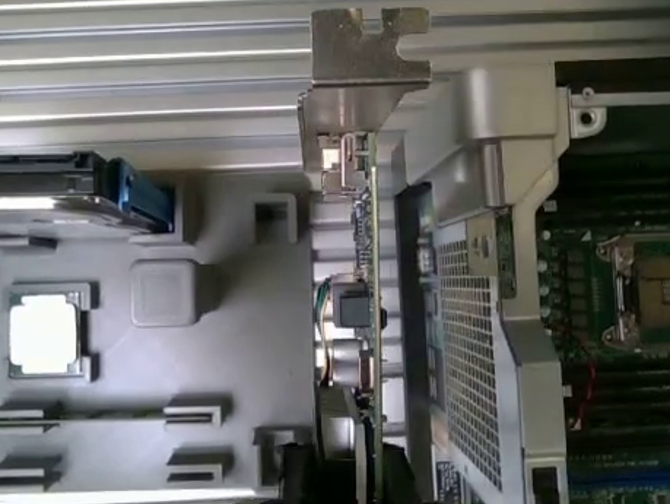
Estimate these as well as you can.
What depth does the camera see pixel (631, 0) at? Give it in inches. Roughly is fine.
17 in
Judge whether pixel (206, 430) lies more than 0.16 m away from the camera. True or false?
true
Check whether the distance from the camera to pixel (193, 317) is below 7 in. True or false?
false
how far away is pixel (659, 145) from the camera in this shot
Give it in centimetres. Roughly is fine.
37 cm
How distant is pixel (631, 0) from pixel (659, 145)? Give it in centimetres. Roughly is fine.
13 cm
